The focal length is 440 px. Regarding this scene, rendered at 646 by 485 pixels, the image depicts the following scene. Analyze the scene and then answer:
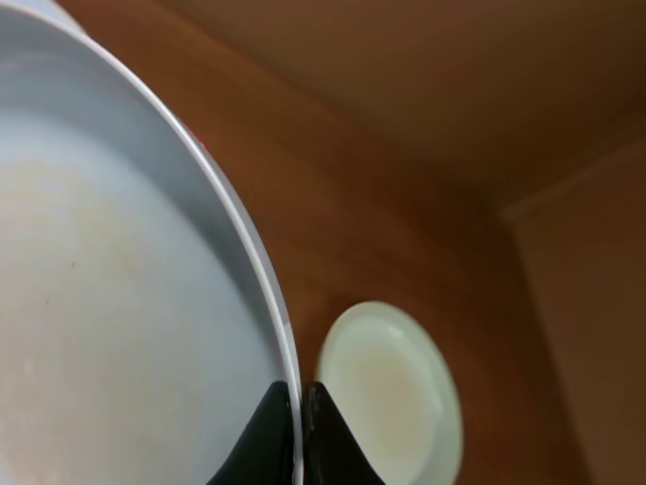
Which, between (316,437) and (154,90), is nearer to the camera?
(316,437)

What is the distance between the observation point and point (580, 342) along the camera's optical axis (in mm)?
649

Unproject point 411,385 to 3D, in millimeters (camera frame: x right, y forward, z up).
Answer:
(89, 449, -145)

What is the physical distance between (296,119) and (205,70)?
0.12 metres

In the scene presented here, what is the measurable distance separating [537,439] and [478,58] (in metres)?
0.48

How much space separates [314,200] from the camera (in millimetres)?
482

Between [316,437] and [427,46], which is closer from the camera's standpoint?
[316,437]

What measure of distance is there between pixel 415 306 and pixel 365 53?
0.31 metres

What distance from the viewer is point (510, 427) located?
1.745 feet

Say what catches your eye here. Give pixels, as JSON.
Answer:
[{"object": "pale-blue round shallow plate", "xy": [72, 310]}]

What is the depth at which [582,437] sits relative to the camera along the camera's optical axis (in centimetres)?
61.1

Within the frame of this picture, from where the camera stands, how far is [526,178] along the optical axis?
2.469ft

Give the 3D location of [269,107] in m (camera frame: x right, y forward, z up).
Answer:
(-0.063, 0.507, 0.158)

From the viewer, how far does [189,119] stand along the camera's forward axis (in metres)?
0.41

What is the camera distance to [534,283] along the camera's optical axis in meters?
0.72

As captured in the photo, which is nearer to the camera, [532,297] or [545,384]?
[545,384]

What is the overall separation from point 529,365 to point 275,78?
1.708 feet

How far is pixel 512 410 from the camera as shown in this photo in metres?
0.55
